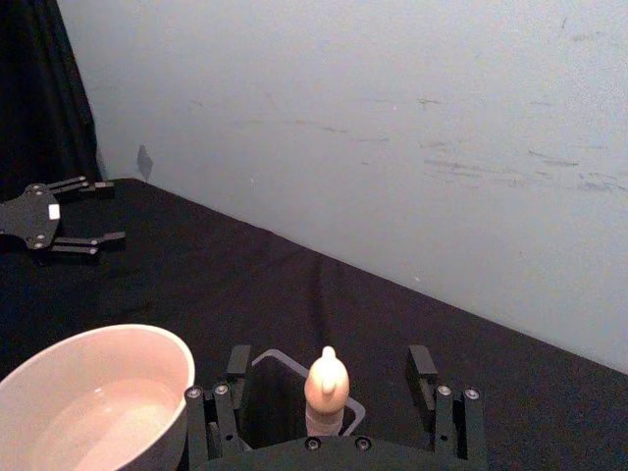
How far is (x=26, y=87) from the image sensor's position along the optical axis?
0.835 m

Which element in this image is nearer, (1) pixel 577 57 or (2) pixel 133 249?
(1) pixel 577 57

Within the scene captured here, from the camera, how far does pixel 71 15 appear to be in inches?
30.76

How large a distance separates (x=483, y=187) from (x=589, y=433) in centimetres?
22.2

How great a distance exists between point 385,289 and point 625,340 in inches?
9.11

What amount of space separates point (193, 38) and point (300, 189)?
282 millimetres

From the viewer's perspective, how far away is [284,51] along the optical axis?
1.564ft

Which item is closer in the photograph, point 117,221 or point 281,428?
point 281,428

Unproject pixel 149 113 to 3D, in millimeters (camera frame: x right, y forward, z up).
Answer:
(-307, 728, 232)

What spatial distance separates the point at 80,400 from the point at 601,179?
0.456 metres

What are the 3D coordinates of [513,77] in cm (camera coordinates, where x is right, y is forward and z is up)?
(17.4, 33.0, 13.7)

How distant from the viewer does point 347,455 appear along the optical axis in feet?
0.312

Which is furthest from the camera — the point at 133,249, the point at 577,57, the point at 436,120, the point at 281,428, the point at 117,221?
the point at 117,221

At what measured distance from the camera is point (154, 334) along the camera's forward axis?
0.304 metres

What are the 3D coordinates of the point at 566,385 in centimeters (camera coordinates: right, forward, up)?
(22.4, 33.7, -13.1)

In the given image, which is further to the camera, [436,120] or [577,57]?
[436,120]

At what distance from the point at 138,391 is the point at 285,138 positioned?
0.353 m

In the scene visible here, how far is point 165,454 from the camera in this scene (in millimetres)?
240

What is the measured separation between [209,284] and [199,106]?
12.13 inches

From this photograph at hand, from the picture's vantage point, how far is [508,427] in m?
0.305

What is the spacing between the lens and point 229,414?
12.3cm

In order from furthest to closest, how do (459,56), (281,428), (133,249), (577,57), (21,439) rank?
(133,249), (459,56), (577,57), (21,439), (281,428)

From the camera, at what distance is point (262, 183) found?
1.948ft
